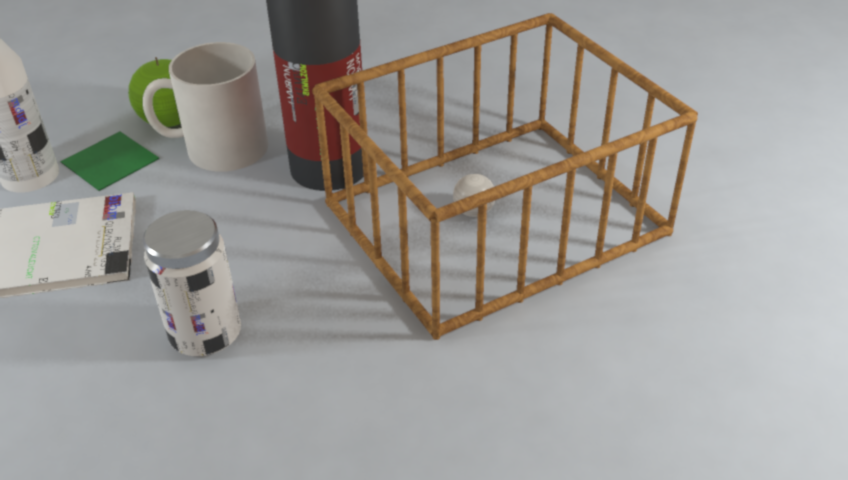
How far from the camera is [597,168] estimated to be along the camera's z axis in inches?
39.10

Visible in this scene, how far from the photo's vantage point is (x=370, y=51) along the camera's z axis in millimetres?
1212

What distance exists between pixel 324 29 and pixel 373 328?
0.934 feet

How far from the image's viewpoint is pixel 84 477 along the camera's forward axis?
2.371 ft

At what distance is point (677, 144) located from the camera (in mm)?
1044

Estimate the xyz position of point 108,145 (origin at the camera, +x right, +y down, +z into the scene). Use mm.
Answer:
(-363, -109, 1057)

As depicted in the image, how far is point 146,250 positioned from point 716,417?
0.486 meters

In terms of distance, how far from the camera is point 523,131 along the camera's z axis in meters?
1.053

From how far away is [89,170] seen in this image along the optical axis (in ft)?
3.352

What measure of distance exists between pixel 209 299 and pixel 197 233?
0.058 m

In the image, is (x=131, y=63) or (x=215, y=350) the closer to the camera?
(x=215, y=350)

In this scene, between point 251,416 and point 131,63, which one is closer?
point 251,416

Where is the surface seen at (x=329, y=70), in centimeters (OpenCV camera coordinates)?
(-9.2, -16.5, 89.5)

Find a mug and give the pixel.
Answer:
(215, 110)

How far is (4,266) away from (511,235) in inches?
19.61

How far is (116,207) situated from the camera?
95.6 cm

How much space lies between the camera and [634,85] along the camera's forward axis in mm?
1139

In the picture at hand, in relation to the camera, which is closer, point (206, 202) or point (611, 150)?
point (611, 150)
